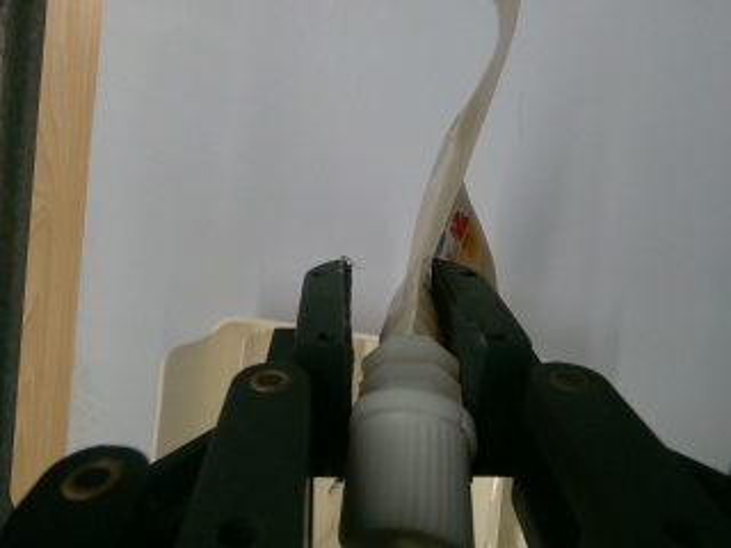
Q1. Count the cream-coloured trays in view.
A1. There is one cream-coloured tray.

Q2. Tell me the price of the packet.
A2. Can't tell from the photo

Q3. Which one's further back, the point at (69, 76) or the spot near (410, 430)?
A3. the point at (69, 76)

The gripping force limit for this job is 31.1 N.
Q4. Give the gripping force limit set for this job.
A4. 31.1 N

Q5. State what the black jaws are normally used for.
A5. Gripping objects

